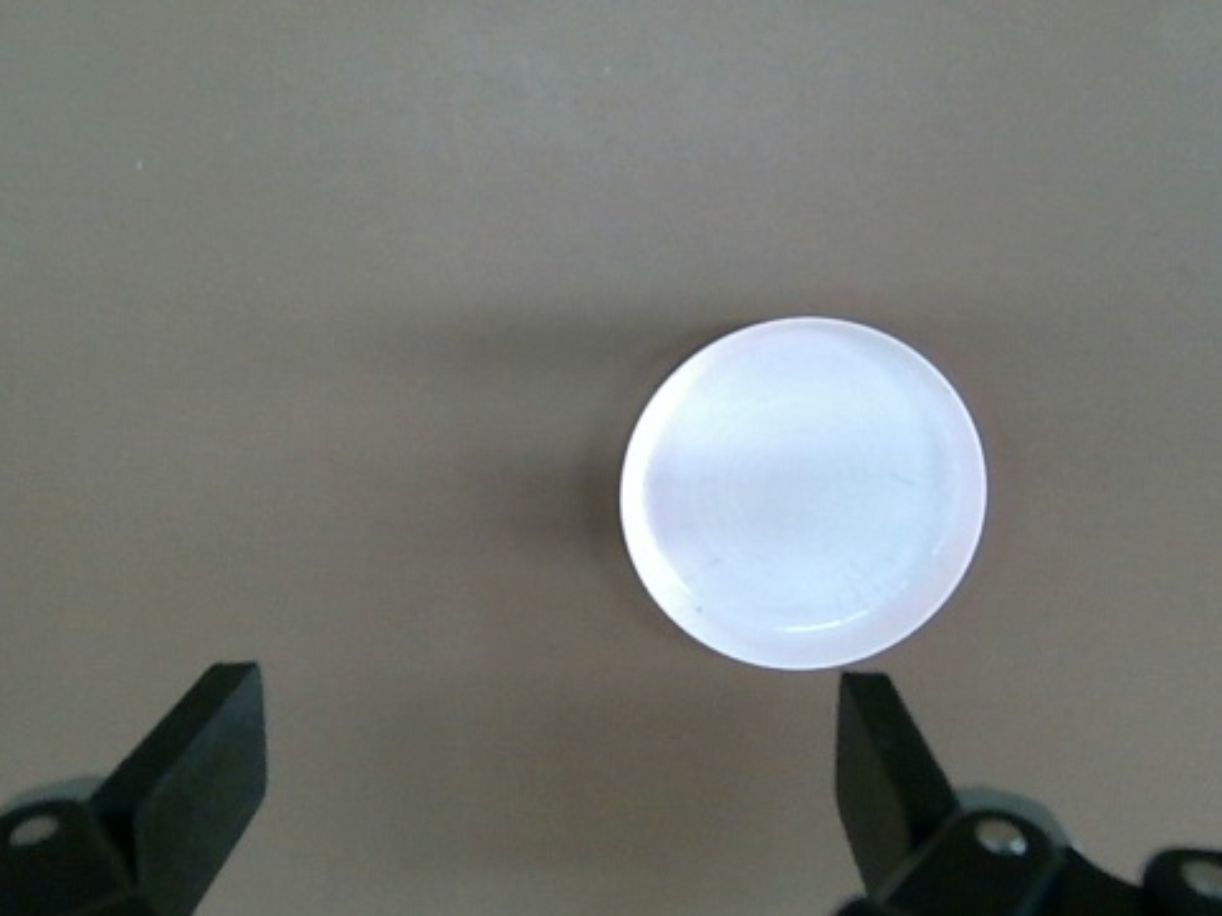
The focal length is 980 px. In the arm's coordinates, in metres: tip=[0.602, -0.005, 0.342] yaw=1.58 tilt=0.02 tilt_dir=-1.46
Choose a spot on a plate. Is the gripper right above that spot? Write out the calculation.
Plate: at (805, 484)
Going straight down, the gripper lands at: (610, 374)
Error right in the image ~ 0.101 m
Error up in the image ~ -0.059 m
Image right, in the arm's axes = (cos(yaw), sin(yaw)) = (cos(1.58), sin(1.58)) = (-0.009, 1.000)
Image up, in the arm's axes = (-sin(yaw), cos(yaw)) = (-1.000, -0.009)
Move = error right * image right + error up * image up = 0.101 * (-0.009, 1.000) + (-0.059) * (-1.000, -0.009) = (0.058, 0.102) m
Goal = tip + move = (0.602, -0.005) + (0.058, 0.102) = (0.660, 0.097) m
Length of the move = sqrt(0.058**2 + 0.102**2) = 0.117 m
Lined up (within 0.02 m)? 0.117 >= 0.02, so no
